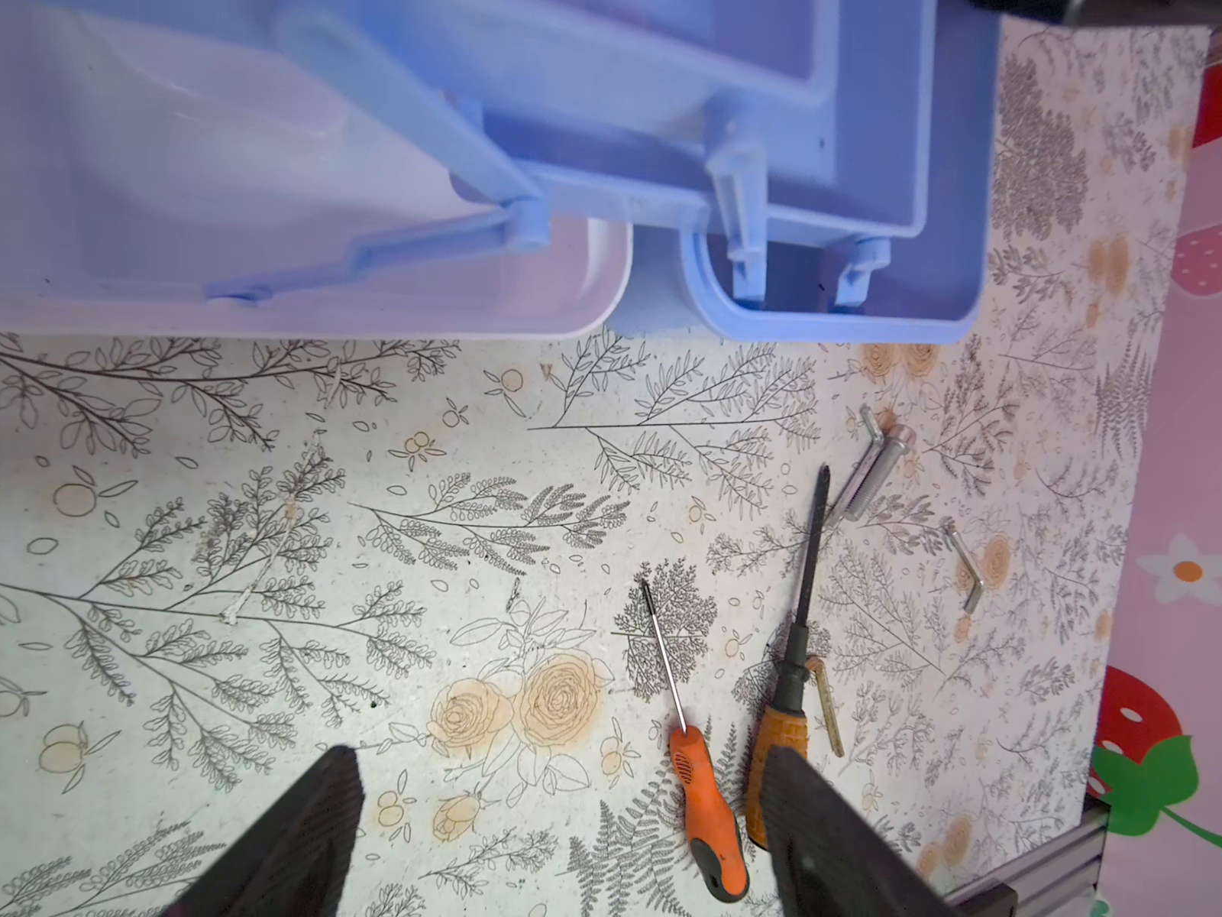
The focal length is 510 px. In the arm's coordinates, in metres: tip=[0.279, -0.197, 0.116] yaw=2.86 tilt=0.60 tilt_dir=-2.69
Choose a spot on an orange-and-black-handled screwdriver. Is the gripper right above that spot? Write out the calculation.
Orange-and-black-handled screwdriver: pixel (715, 842)
Where the gripper would land: (423, 605)
Gap right in the picture ≈ 0.131 m
Gap up in the picture ≈ -0.121 m
Picture right, in the arm's axes = (cos(yaw), sin(yaw)) = (cos(2.86), sin(2.86)) = (-0.961, 0.278)
Picture up, in the arm's axes = (-sin(yaw), cos(yaw)) = (-0.278, -0.961)
Move = gap right · picture right + gap up · picture up = 0.131 · (-0.961, 0.278) + (-0.121) · (-0.278, -0.961) = (-0.092, 0.153) m
New position = tip + move = (0.279, -0.197) + (-0.092, 0.153) = (0.187, -0.044) m
Distance to move = √((-0.092)² + 0.153²) = 0.179 m
Lined up (within 0.02 m)? 0.179 ≥ 0.02, so no
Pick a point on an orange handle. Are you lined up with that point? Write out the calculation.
Orange handle: pixel (780, 727)
Where the gripper would land: (423, 605)
Gap right in the picture ≈ 0.177 m
Gap up in the picture ≈ -0.081 m
Picture right, in the arm's axes = (cos(yaw), sin(yaw)) = (cos(2.86), sin(2.86)) = (-0.961, 0.278)
Picture up, in the arm's axes = (-sin(yaw), cos(yaw)) = (-0.278, -0.961)
Move = gap right · picture right + gap up · picture up = 0.177 · (-0.961, 0.278) + (-0.081) · (-0.278, -0.961) = (-0.148, 0.127) m
New position = tip + move = (0.279, -0.197) + (-0.148, 0.127) = (0.131, -0.070) m
Distance to move = √((-0.148)² + 0.127²) = 0.195 m
Lined up (within 0.02 m)? 0.195 ≥ 0.02, so no
